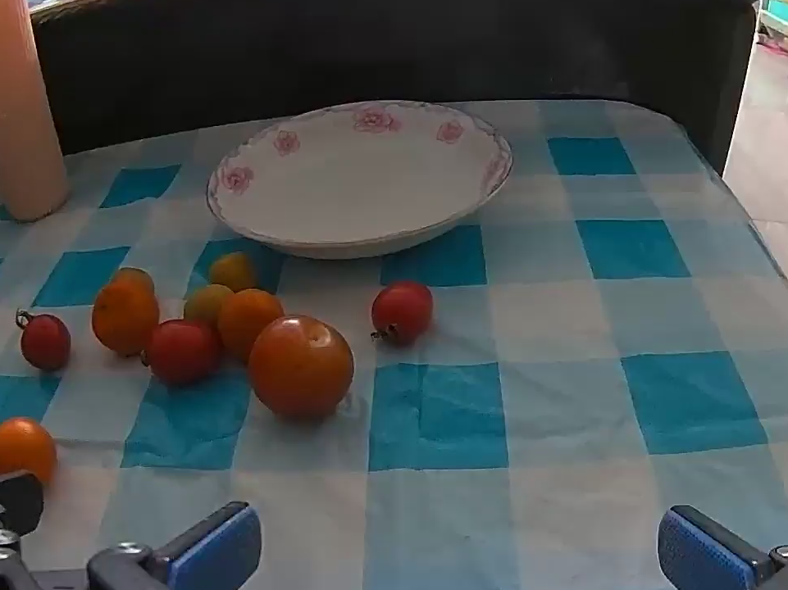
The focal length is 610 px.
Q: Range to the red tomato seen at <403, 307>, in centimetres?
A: approximately 27.4 centimetres
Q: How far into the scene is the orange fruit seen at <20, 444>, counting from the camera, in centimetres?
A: approximately 20.7 centimetres
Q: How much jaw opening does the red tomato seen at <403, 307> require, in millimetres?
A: approximately 28 millimetres
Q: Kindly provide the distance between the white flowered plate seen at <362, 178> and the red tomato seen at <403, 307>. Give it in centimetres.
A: approximately 15.0 centimetres
